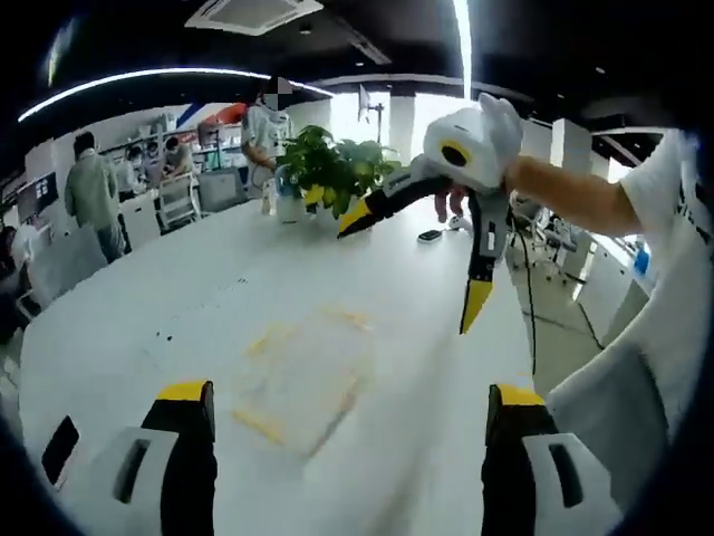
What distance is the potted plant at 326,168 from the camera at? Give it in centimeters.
59.6 centimeters
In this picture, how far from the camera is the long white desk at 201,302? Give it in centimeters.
40.8 centimeters
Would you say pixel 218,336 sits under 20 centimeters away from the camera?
No
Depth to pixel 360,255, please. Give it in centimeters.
63.0 centimeters
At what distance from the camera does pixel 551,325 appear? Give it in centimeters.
159.3 centimeters
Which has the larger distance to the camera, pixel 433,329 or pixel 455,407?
Pixel 433,329
